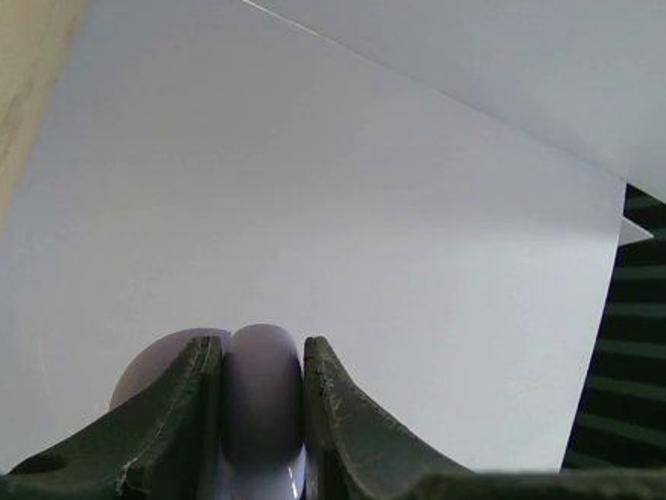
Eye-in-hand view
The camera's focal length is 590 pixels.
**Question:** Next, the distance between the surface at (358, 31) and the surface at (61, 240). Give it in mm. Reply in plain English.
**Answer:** Close to 480 millimetres.

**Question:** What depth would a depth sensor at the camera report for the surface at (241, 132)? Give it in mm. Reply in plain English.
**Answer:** I'd estimate 784 millimetres.

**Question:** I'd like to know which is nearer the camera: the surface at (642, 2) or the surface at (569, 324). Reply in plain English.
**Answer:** I'd say the surface at (642, 2).

